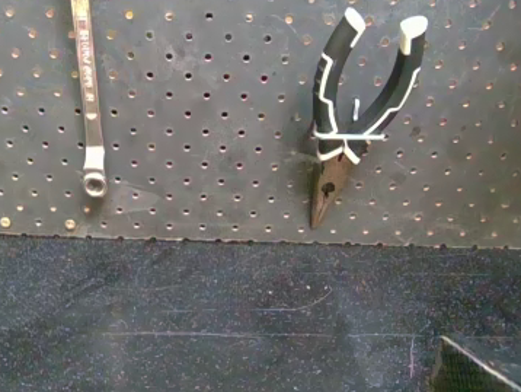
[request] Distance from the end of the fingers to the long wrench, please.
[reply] Around 26.8 centimeters.
